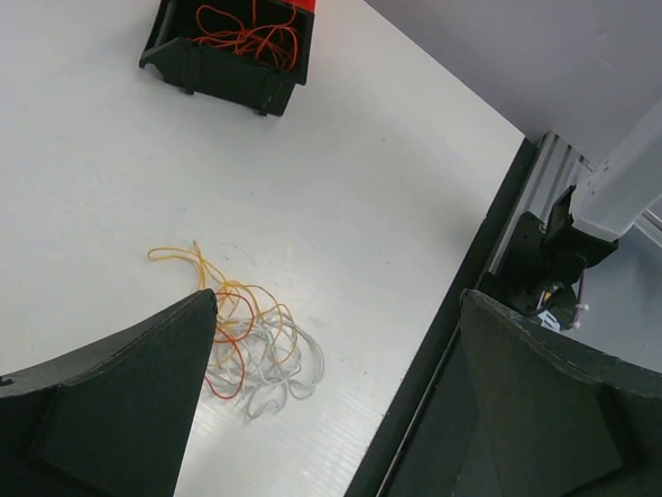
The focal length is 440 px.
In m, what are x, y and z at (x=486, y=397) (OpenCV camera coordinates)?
(0.043, 0.042, 0.121)

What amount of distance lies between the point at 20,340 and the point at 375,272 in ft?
1.15

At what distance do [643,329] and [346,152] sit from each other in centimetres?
52.4

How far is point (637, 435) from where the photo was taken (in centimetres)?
5.9

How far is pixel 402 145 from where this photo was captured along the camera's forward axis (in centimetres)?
61.8

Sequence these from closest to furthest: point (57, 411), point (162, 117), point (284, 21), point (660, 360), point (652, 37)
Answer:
point (57, 411) < point (162, 117) < point (284, 21) < point (652, 37) < point (660, 360)

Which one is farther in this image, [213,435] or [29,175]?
[29,175]

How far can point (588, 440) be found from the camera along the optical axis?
2.80 inches

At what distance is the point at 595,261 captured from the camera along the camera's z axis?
0.48 meters

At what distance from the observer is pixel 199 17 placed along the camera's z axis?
548 millimetres

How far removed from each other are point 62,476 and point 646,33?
78.5cm

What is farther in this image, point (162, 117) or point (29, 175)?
point (162, 117)

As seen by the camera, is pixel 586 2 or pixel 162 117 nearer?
pixel 162 117

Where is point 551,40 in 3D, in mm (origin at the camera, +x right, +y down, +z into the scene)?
(338, -318, 660)

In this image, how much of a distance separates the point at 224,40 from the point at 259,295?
0.34m

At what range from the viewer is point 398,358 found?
491 mm

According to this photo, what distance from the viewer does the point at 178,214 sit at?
464mm

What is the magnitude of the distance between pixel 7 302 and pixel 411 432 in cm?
40.3

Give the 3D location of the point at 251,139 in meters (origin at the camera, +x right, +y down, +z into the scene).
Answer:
(-0.095, -0.131, 0.531)

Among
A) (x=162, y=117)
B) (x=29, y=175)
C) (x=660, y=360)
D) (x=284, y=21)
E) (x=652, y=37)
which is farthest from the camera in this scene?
(x=660, y=360)

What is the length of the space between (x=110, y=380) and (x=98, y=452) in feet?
0.04

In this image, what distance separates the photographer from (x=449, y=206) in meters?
0.61

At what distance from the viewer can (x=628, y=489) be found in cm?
6.5
